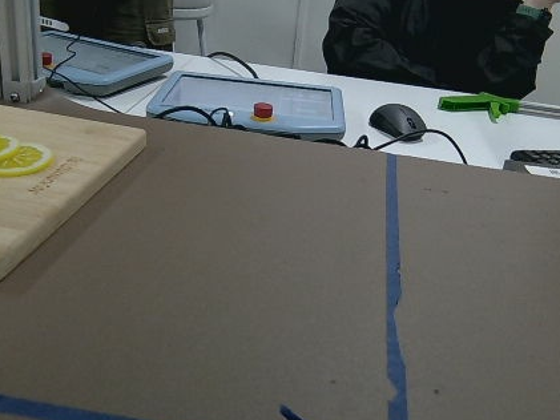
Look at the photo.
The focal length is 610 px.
* **farther target (the spot at pixel x=423, y=56, the spot at pixel x=233, y=186):** the spot at pixel x=423, y=56
* **depth difference (the spot at pixel x=306, y=24 farther than the spot at pixel x=1, y=130):** 192.8 centimetres
* **3D dist the spot at pixel x=233, y=186 to the spot at pixel x=306, y=24:** 207.3 centimetres
* **farther from viewpoint the spot at pixel x=476, y=11 vs the spot at pixel x=496, y=372:** the spot at pixel x=476, y=11
* **the spot at pixel x=124, y=336 camera distance:** 34.1 centimetres
